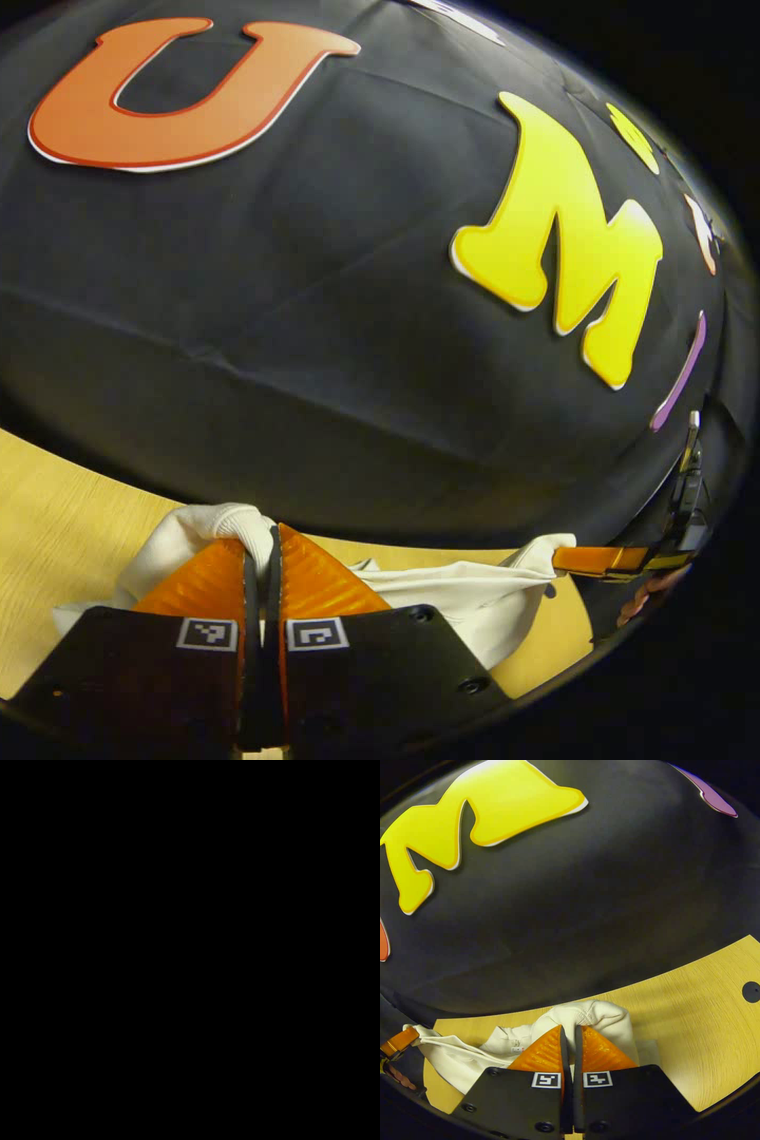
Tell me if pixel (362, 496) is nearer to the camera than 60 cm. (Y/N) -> Y
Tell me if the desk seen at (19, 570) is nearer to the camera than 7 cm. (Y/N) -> N
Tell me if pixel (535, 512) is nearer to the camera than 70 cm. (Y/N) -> Y
